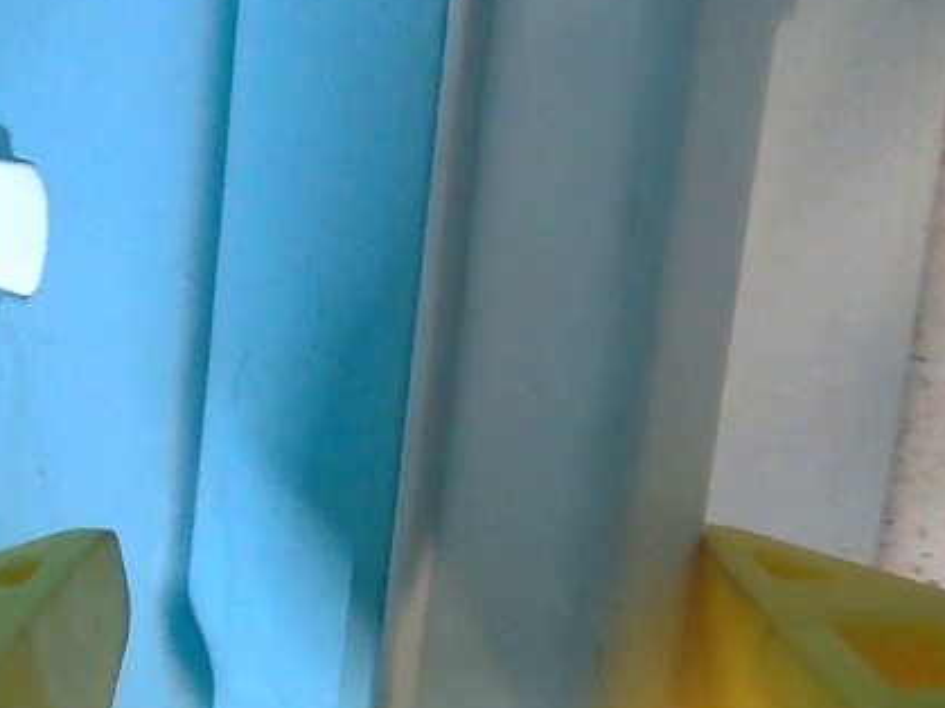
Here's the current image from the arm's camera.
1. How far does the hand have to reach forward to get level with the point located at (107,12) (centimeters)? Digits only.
6.9
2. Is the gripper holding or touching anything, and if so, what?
Nothing is clearly held between the fingers, and it is not certain whether they are touching the surfaces nearby.
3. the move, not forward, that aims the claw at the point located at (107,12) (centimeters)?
left 4.3, then up 4.4
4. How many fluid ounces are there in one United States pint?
16 US fluid ounces
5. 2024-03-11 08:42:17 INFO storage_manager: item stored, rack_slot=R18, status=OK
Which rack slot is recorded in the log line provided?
The recorded rack slot is R18.
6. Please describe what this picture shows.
The picture shows a close view of smooth blue and grey surfaces with long ridges running from top to bottom, with yellow-green gripper fingers at the lower corners.
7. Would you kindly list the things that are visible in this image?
Blue ridged surface, grey ridged surface, white piece, pale strip, speckled surface, gripper fingers
